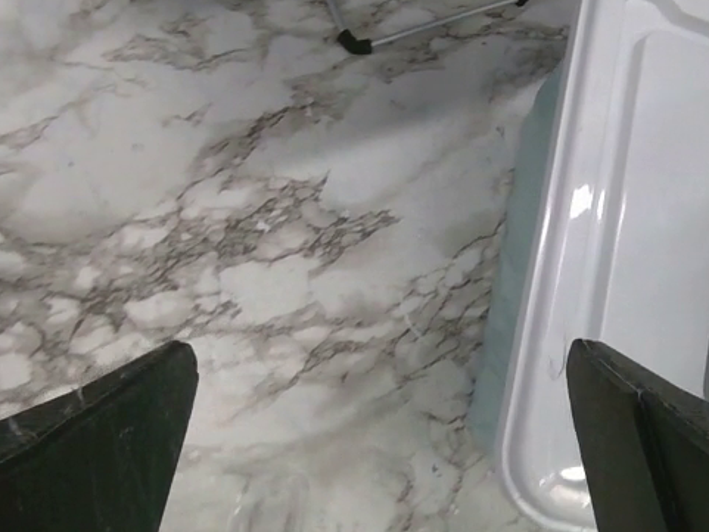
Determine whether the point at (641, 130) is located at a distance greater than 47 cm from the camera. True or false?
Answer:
False
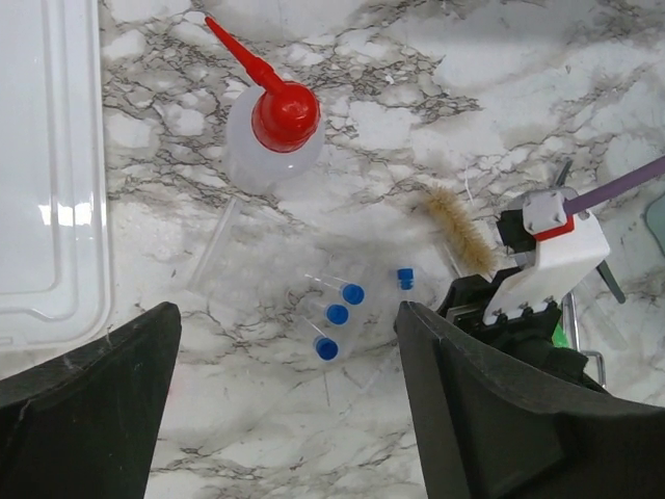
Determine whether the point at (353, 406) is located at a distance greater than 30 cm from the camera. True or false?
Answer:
True
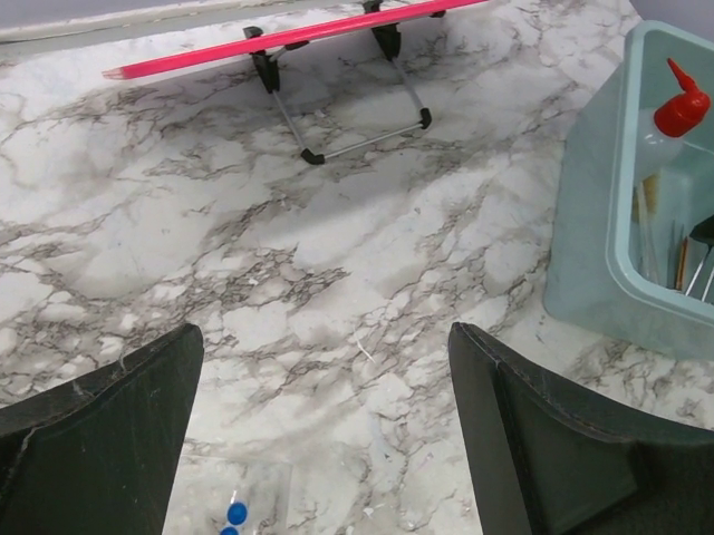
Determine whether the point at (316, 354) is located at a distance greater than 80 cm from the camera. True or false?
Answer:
False
